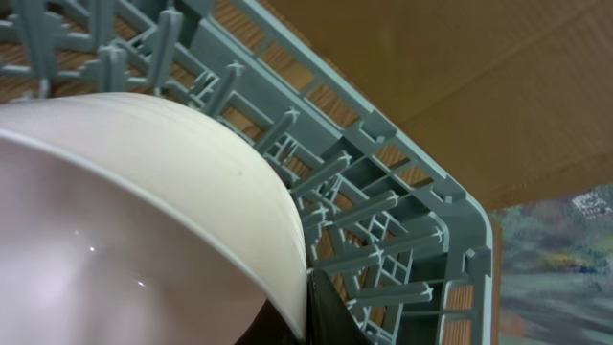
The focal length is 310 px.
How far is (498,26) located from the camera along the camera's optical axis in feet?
1.060

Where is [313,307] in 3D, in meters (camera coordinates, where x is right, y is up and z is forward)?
(0.002, -0.031, 0.070)

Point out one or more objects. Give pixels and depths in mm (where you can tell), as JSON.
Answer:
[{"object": "pale pink bowl", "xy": [144, 212]}, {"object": "grey rack", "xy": [383, 182], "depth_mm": 318}]

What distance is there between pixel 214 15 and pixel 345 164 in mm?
169

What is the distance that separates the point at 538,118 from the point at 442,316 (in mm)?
269

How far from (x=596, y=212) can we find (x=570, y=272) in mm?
153

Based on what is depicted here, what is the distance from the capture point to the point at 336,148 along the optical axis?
0.997ft

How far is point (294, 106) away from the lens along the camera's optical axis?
0.935 feet

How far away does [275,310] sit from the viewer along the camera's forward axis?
0.217 feet

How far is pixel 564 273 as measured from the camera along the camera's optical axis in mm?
528

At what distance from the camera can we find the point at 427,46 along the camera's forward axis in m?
0.366

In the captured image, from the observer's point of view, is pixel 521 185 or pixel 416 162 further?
pixel 521 185

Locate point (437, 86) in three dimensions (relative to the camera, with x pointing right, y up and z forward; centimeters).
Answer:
(17.1, 10.8, 39.6)

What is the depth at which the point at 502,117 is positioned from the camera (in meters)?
0.388

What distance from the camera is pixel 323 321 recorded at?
62 millimetres

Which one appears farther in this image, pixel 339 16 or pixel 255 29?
pixel 339 16

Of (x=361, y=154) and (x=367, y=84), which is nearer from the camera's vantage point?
(x=361, y=154)

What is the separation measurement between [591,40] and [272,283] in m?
0.398
